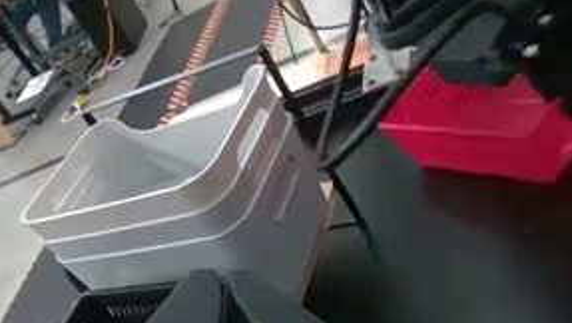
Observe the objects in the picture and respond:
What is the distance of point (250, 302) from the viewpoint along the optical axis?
0.295 ft

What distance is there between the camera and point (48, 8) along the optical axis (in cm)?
412.9

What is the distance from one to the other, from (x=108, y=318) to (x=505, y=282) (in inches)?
10.98

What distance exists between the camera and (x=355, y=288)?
50.3 cm

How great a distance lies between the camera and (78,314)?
0.467 meters

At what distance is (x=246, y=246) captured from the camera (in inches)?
16.60

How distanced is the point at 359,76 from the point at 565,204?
319mm

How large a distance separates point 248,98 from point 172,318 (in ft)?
1.225

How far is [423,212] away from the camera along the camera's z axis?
1.762 ft

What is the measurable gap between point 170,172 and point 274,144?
14.0 cm

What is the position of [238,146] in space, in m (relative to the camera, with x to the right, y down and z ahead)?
(-0.033, -0.010, 0.429)

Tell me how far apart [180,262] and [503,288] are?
0.687ft

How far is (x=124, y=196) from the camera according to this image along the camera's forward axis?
555 mm

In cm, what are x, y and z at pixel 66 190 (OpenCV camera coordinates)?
(-17.9, 2.3, 50.4)

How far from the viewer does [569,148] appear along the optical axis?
19.86 inches

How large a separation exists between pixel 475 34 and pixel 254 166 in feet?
0.509

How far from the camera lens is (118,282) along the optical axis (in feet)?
1.523

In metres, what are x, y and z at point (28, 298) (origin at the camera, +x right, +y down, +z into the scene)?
(-1.059, 0.565, 2.509)
